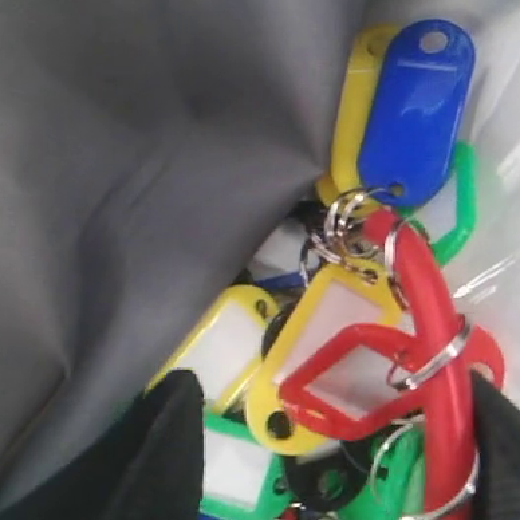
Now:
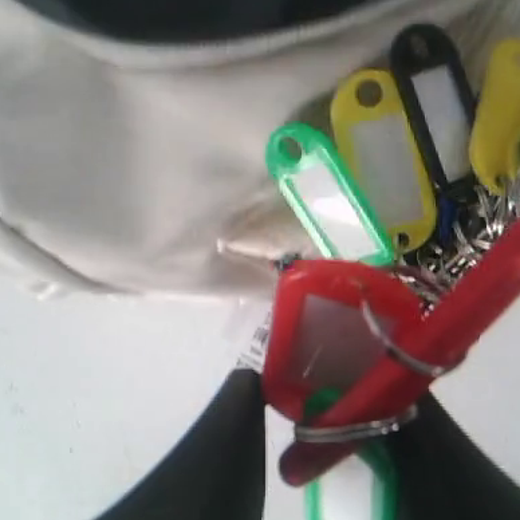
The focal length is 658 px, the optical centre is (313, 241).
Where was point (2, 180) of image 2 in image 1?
out of view
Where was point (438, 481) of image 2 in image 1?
on the gripper
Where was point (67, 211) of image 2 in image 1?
out of view
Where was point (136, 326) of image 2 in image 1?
out of view
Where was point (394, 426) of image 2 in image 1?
on the gripper
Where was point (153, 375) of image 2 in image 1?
out of view
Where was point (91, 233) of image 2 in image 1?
out of view
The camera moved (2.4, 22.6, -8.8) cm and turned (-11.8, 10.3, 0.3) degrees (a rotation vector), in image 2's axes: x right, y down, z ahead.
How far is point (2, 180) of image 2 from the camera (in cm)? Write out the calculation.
Same point in image 1: out of view, so can't triangulate
Estimated depth: about 16.2 cm
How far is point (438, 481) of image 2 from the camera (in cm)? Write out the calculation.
Same point in image 1: it moves with the camera, so can't triangulate
Estimated depth: about 8.1 cm
